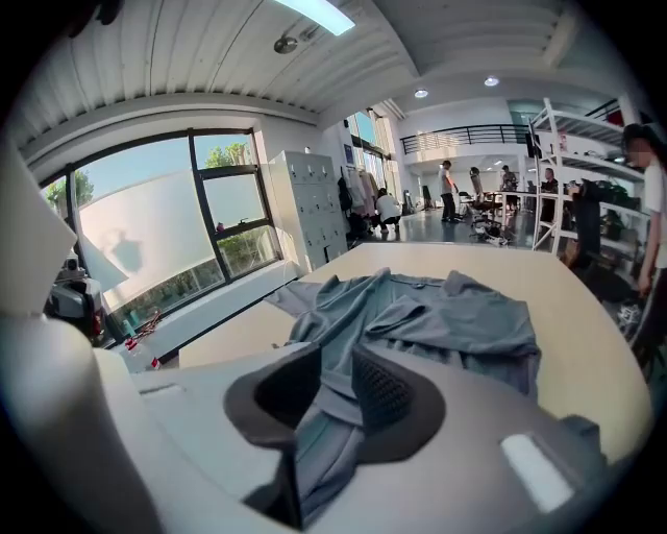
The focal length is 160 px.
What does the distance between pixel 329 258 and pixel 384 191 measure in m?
2.211

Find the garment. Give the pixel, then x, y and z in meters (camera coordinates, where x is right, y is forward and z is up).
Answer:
[447, 312], at (0.226, 0.267, -0.088)

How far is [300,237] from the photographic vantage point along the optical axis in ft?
6.646

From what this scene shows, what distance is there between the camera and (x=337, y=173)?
9.476 ft

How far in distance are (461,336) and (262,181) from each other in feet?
8.871

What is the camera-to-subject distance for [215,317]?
160.4 cm

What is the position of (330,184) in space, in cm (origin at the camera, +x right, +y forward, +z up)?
(-5.6, 227.4, 131.3)

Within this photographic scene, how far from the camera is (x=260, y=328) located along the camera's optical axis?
0.371m

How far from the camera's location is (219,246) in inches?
72.47

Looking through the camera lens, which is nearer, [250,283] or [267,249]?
[250,283]

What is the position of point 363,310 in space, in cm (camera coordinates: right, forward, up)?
(6.7, 35.3, -9.8)

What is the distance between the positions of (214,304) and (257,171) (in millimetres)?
1970

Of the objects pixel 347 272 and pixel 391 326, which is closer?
pixel 391 326

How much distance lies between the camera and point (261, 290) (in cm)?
206.9

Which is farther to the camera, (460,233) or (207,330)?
(460,233)

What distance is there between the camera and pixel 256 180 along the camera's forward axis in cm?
205.8

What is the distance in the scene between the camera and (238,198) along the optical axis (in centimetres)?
193.4

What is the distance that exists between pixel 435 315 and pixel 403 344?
8.6 centimetres
